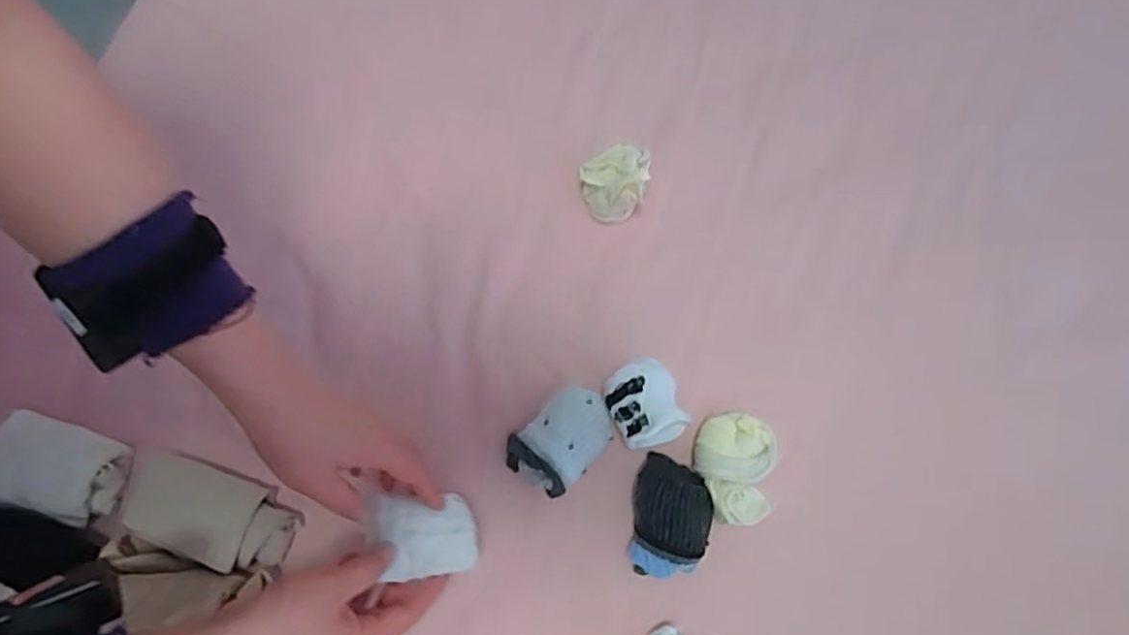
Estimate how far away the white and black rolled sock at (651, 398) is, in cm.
51.2
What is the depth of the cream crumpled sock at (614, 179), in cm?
56.3
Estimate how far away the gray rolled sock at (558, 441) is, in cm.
51.2
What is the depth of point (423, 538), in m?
0.451
